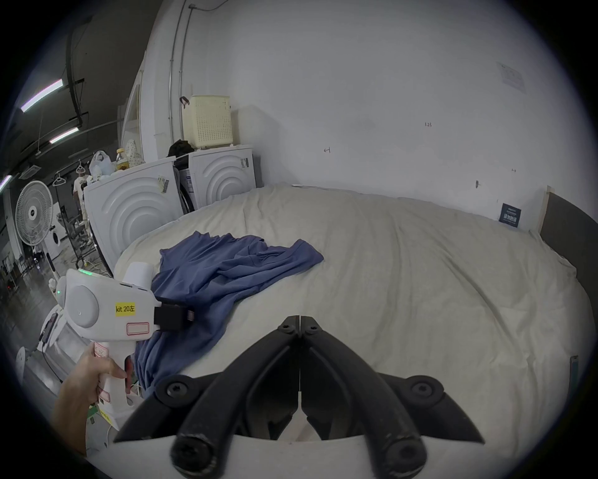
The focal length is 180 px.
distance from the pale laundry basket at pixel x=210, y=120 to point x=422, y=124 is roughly 149 cm
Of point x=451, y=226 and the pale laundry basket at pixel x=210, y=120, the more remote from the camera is the pale laundry basket at pixel x=210, y=120.
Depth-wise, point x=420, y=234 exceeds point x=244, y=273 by 13 cm.
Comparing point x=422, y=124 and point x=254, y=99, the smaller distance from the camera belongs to point x=422, y=124.
